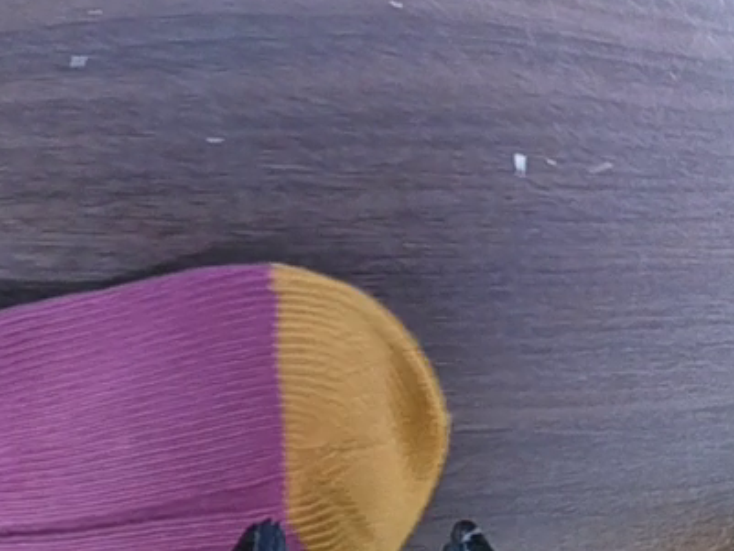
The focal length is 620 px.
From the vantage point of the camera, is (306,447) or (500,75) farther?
(500,75)

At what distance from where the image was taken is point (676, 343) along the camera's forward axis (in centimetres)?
15.0

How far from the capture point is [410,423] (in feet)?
0.427

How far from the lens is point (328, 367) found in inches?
4.97

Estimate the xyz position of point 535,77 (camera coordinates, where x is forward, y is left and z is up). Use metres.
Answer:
(0.149, -0.043, 0.050)

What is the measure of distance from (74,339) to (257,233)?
0.145 ft

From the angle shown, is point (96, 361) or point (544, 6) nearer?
point (96, 361)

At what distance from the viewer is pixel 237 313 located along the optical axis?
123 mm

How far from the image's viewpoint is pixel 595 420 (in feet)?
0.468

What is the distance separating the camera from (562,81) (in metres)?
0.150

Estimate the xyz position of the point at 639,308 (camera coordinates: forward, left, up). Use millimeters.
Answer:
(148, -69, -9)

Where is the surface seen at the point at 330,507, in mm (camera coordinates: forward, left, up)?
(124, 7, -49)

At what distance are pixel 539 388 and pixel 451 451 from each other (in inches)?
1.00

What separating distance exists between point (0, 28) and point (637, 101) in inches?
6.54

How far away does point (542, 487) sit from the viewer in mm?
138

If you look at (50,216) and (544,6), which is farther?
(544,6)

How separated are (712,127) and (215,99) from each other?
140 mm

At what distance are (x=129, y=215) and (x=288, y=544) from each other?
0.077 metres

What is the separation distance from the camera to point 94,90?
125 millimetres

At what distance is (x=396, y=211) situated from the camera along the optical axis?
5.39 inches
